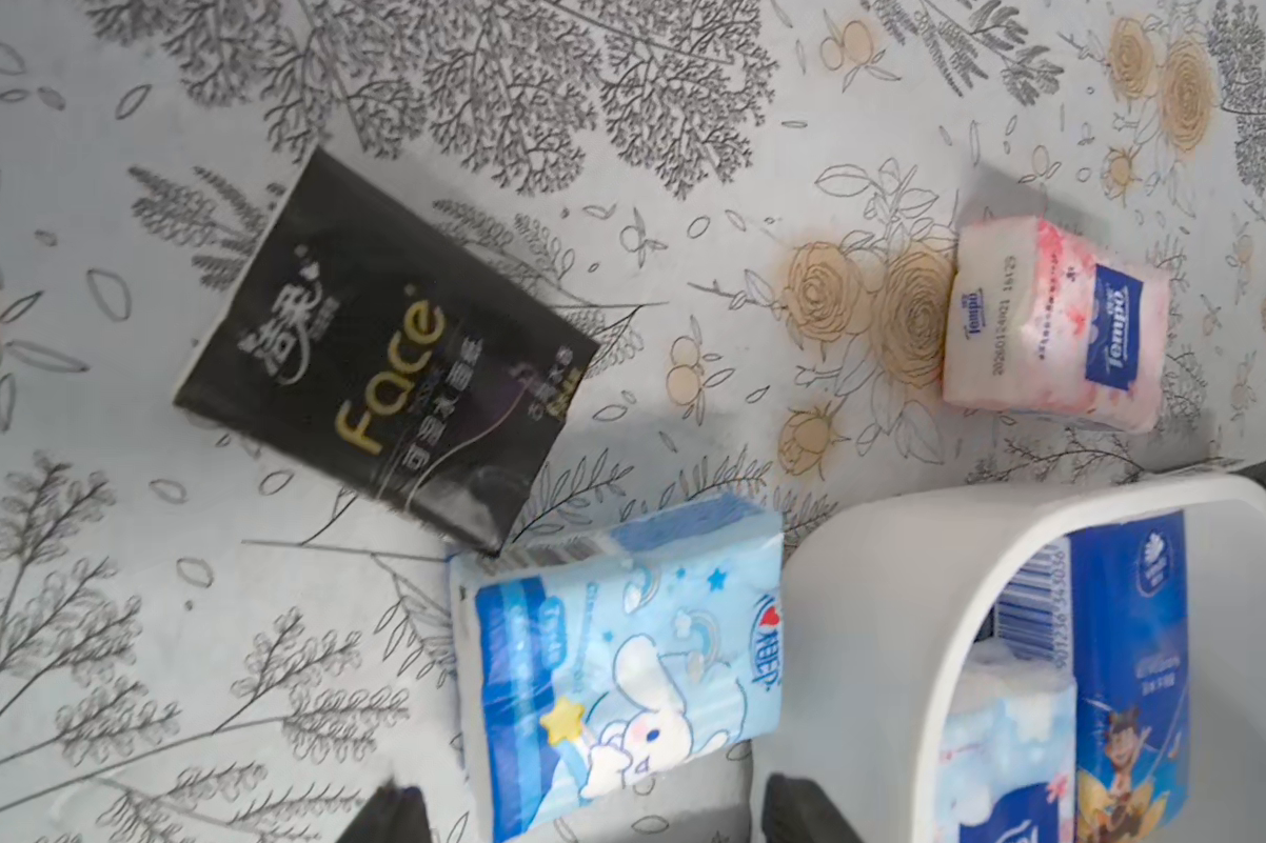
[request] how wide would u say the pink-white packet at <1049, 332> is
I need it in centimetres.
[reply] 4.9
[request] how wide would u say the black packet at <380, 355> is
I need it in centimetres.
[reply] 6.1
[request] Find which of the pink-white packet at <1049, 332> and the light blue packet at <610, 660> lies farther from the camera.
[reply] pink-white packet
